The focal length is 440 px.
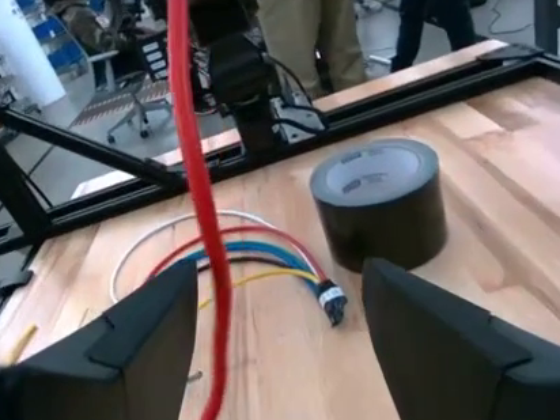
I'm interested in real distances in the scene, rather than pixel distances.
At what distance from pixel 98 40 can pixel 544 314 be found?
3354mm

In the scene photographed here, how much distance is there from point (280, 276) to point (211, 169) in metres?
0.252

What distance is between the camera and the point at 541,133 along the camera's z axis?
1.575 ft

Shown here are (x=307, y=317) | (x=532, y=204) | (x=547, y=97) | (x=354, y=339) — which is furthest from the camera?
(x=547, y=97)

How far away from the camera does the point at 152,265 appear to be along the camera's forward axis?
49.1 centimetres

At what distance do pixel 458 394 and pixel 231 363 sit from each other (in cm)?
29.5

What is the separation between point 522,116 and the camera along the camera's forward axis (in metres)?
0.519

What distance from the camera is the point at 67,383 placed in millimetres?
40

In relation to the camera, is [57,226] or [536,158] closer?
[536,158]

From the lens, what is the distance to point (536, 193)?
1.328 feet

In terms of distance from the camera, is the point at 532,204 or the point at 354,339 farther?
the point at 532,204

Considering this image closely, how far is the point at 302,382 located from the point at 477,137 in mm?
350

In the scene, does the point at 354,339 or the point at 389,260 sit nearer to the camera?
the point at 354,339

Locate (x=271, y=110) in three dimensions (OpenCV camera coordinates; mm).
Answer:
(-13, -135, 594)

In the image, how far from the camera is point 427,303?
81 mm

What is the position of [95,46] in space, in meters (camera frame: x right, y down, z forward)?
(-1.329, -1.177, 3.026)

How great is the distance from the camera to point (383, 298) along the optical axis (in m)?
0.095

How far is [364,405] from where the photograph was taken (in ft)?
0.938

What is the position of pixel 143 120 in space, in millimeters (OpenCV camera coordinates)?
(-1170, -766, 3642)

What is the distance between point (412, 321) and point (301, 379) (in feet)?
0.824

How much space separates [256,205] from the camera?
0.532 metres

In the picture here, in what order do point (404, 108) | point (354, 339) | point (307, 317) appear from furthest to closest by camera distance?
point (404, 108) > point (307, 317) > point (354, 339)

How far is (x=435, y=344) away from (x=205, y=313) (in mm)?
343
